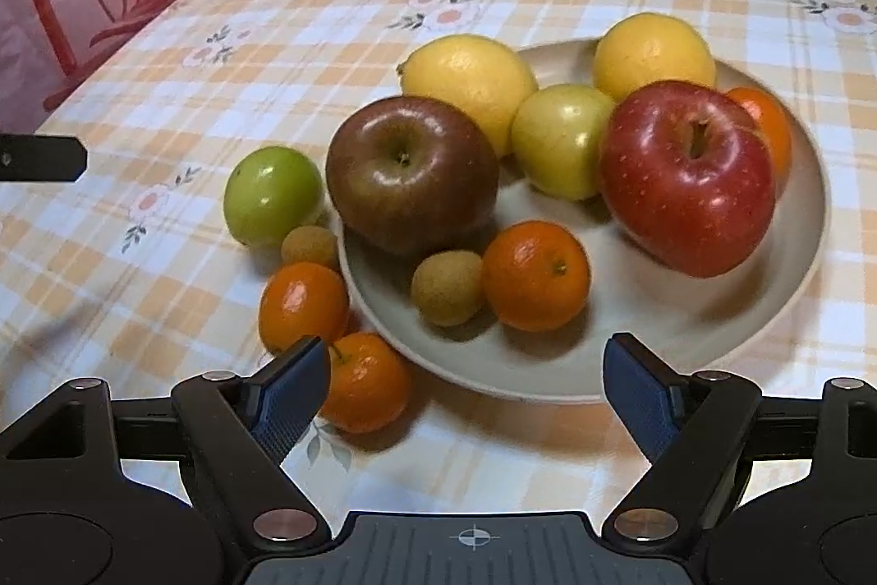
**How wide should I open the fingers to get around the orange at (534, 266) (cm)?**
3.6 cm

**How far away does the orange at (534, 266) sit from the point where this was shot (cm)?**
19.7 cm

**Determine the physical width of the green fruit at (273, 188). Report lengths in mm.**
48 mm

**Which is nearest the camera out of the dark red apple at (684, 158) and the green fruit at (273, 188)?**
the dark red apple

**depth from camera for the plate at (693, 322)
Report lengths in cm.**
20.2 cm

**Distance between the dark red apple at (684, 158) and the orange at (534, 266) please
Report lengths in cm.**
5.9 cm

